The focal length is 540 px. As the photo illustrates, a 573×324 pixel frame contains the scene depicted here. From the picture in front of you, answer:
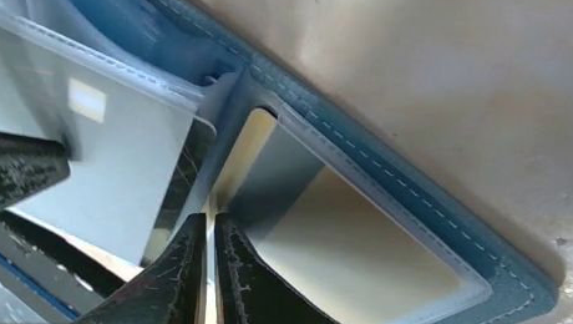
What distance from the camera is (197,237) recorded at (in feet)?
0.399

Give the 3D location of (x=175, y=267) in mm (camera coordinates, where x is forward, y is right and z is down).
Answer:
(101, -21, 20)

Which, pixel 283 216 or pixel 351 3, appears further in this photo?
pixel 283 216

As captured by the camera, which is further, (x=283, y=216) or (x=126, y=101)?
(x=283, y=216)

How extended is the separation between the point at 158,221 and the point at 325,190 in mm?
49

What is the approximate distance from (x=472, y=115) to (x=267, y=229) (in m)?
0.063

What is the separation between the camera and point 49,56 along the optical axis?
10.5 centimetres

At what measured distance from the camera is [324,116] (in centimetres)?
10.9

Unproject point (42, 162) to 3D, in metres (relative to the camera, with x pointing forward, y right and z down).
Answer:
(0.119, -0.056, 0.000)

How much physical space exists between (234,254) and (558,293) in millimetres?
62

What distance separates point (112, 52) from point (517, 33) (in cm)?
8.3

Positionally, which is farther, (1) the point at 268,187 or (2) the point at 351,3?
(1) the point at 268,187

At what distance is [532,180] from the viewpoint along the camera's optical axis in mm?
95

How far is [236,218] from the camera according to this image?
0.140 m

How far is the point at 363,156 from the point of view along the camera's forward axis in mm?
110

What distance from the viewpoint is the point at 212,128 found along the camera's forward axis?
0.112 meters

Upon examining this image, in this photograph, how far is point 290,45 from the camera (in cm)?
10.4

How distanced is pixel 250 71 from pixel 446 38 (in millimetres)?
40

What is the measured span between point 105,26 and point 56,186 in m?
0.048

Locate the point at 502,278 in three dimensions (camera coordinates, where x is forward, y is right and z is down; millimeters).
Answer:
(109, 41, 22)

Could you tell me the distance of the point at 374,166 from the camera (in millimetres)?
110
